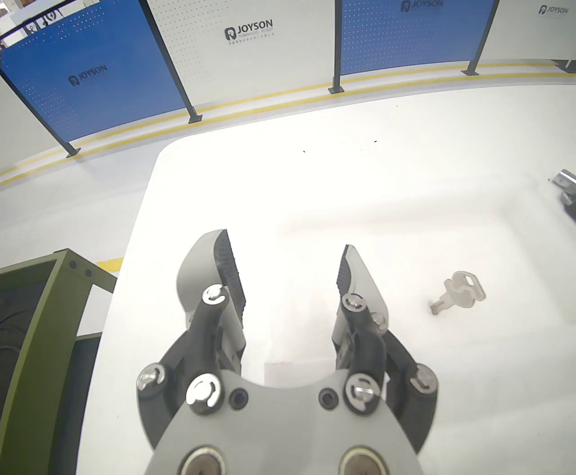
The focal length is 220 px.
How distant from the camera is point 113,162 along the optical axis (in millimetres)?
2132

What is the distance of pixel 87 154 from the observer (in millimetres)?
2398

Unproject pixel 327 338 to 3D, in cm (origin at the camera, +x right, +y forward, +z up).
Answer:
(3.3, 15.2, -6.7)

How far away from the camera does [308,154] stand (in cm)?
30.6

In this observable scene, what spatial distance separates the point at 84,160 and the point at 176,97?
1322 millimetres

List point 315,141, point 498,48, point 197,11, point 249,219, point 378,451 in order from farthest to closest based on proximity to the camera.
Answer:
point 498,48 → point 197,11 → point 315,141 → point 249,219 → point 378,451

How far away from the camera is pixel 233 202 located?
26.4cm

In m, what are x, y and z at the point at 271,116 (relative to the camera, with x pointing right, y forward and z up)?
(-0.096, 2.024, 1.217)

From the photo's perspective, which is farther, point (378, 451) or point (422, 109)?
point (422, 109)

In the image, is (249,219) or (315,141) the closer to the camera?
(249,219)

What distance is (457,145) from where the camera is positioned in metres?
0.279

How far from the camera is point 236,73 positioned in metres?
1.963

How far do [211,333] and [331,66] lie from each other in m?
2.673

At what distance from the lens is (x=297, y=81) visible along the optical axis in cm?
209.3

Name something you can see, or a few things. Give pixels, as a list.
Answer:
- small silver key [460, 293]

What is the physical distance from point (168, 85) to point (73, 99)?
1.024 m

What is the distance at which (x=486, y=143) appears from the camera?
0.894ft

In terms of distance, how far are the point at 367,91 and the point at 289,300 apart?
253.1cm
